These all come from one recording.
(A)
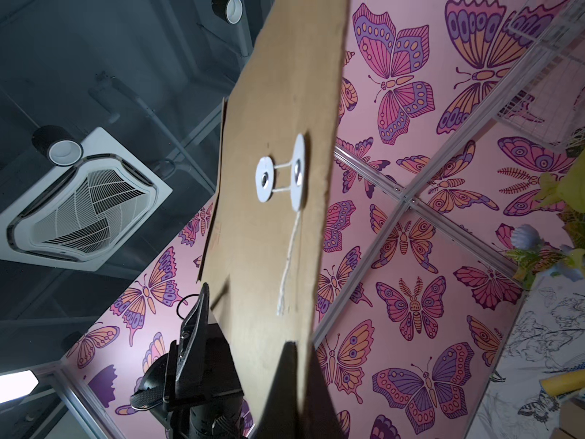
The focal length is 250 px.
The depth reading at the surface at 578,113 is thirty-eight centimetres.
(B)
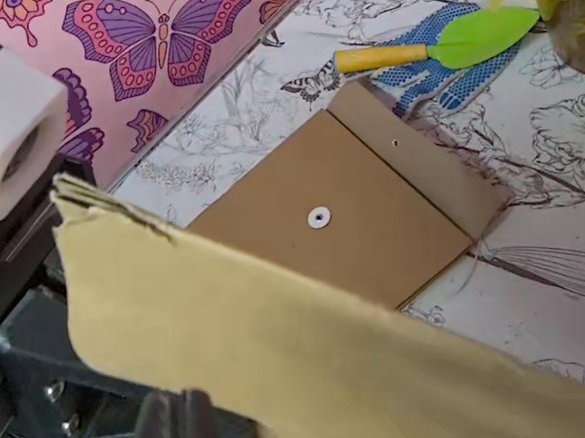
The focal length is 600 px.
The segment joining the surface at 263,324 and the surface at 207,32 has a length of eighty-three centimetres.
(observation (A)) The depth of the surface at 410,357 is seventy centimetres.
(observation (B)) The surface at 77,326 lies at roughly fifteen centimetres from the camera.
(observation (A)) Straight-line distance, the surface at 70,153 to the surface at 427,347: one hundred ninety-one centimetres.
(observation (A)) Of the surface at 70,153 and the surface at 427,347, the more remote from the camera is the surface at 70,153.
